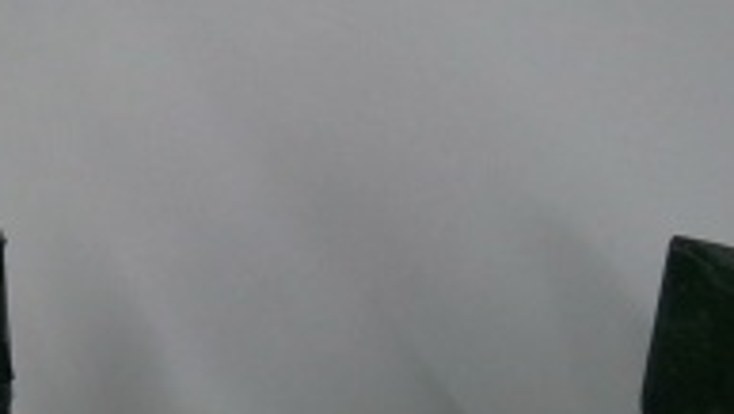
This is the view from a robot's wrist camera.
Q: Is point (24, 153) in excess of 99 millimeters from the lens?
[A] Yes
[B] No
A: [A] Yes
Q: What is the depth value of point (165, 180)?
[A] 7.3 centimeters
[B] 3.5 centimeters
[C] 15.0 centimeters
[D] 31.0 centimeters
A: [C] 15.0 centimeters
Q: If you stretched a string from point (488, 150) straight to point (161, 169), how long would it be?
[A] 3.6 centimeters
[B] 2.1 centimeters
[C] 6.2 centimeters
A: [C] 6.2 centimeters
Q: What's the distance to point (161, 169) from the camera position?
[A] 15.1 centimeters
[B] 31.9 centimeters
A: [A] 15.1 centimeters
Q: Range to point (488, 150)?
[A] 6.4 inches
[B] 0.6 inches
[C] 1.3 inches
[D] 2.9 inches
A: [A] 6.4 inches
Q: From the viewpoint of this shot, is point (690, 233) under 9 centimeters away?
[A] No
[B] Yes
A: [A] No
